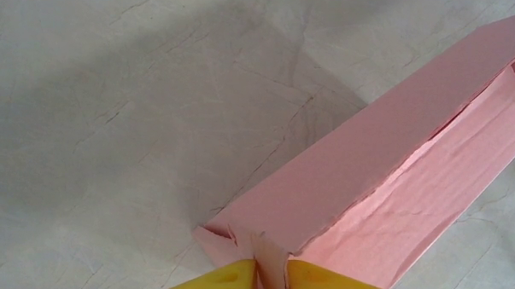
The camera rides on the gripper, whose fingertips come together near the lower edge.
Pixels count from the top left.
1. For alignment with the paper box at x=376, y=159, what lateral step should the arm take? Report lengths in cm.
Right by 3.4 cm.
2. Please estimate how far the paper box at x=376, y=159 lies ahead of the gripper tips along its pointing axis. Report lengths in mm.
28 mm.
